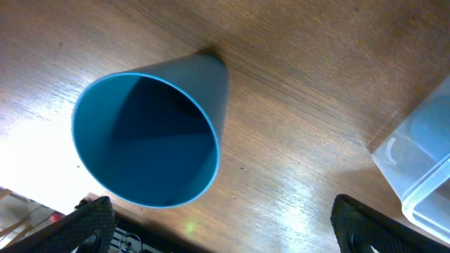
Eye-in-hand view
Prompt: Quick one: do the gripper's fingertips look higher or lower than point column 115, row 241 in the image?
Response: higher

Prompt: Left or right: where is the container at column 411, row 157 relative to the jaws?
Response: right

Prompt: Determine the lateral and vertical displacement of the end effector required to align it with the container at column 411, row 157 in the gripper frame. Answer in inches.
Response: right by 7.7 inches, then down by 2.3 inches

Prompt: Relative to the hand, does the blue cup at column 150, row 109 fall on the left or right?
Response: left

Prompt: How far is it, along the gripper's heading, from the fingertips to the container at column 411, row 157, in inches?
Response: ~5.0 inches

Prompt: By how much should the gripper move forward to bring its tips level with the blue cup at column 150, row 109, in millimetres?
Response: ~145 millimetres

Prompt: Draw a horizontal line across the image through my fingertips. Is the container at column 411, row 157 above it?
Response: yes

